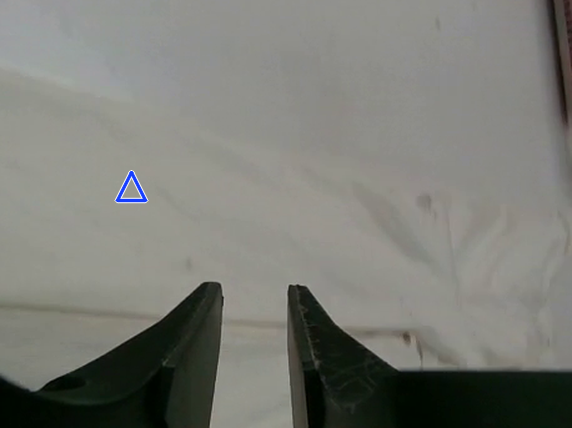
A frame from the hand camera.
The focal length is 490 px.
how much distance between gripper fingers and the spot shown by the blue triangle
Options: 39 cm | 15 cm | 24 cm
15 cm

